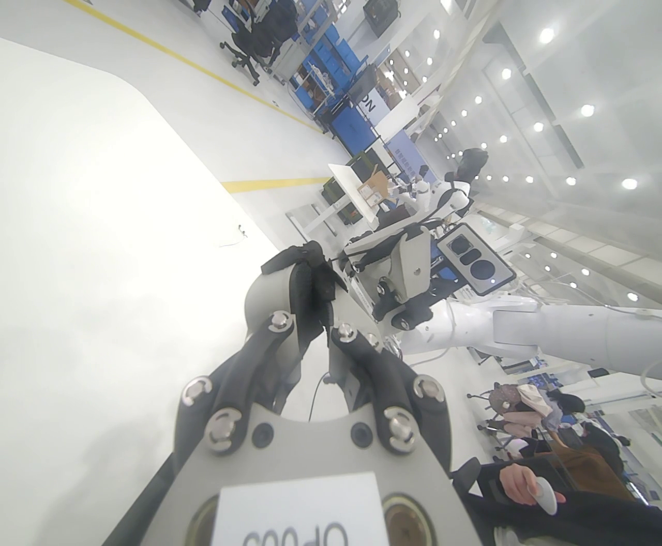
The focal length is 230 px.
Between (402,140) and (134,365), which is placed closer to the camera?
(134,365)

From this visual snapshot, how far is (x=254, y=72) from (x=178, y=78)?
1890 millimetres

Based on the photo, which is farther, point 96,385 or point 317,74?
point 317,74

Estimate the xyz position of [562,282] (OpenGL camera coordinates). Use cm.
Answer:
(500.0, -23.3, -472.5)

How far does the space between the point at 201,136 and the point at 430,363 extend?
3.345 meters

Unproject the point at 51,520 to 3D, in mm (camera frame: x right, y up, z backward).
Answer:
(-205, -192, -177)

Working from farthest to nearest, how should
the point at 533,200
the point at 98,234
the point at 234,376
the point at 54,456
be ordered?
1. the point at 533,200
2. the point at 98,234
3. the point at 54,456
4. the point at 234,376

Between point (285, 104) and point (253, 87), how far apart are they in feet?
3.177

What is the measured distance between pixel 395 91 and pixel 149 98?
5.646m

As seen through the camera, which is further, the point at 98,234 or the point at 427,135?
the point at 427,135

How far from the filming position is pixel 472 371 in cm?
393.0

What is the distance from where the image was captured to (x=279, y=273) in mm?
132

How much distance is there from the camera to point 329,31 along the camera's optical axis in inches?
180.67

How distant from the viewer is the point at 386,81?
5.318 metres

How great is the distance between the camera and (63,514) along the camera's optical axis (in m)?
0.182

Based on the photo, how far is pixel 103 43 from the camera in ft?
5.142

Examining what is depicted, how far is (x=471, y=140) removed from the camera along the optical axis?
563.8cm

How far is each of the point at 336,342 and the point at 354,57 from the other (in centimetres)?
642.4

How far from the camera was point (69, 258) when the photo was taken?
10.58 inches

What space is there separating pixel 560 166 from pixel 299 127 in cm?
510.6

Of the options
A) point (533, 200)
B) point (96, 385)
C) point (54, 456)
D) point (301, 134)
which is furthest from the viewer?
point (533, 200)

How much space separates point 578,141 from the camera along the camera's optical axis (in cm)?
400.0

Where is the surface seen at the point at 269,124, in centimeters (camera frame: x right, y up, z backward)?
(-65.6, 197.8, -310.7)
